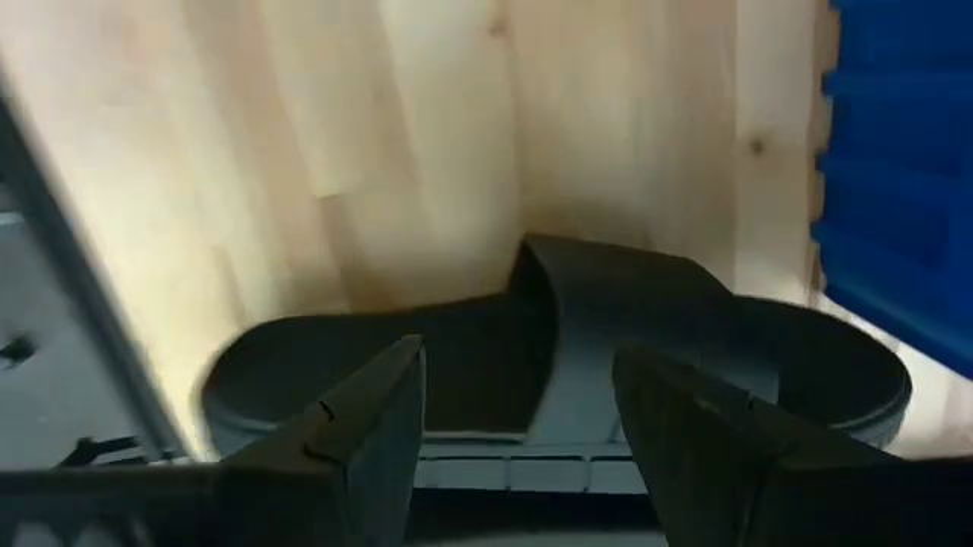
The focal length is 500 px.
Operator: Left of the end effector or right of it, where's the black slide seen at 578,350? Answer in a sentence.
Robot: The side of the gripper that the black slide seen at 578,350 is on is the right.
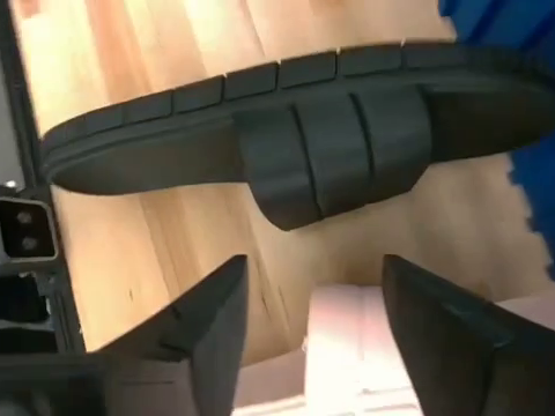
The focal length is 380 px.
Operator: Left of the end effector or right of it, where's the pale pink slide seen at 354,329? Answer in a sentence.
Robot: The side of the gripper that the pale pink slide seen at 354,329 is on is the right.
